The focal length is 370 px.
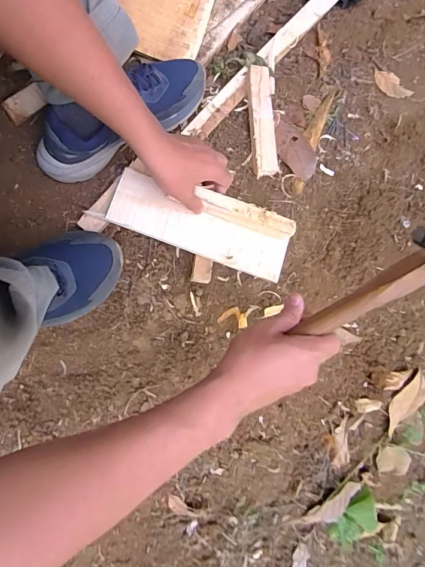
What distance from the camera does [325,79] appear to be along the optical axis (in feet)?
2.108

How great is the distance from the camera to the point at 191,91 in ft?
1.790

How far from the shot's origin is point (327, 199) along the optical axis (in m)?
0.645

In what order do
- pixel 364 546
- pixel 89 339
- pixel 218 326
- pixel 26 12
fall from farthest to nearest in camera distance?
pixel 364 546 > pixel 218 326 > pixel 89 339 > pixel 26 12

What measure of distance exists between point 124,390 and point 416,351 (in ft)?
2.090

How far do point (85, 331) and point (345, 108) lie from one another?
0.577 metres

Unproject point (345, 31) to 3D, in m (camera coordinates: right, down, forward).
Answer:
(0.251, -0.489, 0.665)

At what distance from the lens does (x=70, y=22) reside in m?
0.272

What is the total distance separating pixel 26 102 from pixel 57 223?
19.1 centimetres

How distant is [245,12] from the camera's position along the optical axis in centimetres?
61.1

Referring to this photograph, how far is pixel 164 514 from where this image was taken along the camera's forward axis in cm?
67.6

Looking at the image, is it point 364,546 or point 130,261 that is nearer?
point 130,261

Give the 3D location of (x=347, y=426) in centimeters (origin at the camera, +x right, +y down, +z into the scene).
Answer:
(25.4, 26.1, 85.6)

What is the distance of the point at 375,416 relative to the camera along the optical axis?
911mm

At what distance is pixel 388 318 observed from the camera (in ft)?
2.668

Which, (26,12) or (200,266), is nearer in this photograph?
(26,12)

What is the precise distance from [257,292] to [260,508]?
389 mm

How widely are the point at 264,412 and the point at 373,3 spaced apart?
783 mm

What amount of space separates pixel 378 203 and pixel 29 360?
61.0 cm

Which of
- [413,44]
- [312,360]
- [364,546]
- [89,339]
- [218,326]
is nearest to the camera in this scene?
[312,360]

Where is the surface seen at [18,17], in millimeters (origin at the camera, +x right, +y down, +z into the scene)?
(-159, -218, 247)

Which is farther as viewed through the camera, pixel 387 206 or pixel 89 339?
pixel 387 206

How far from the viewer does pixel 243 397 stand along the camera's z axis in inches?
14.62
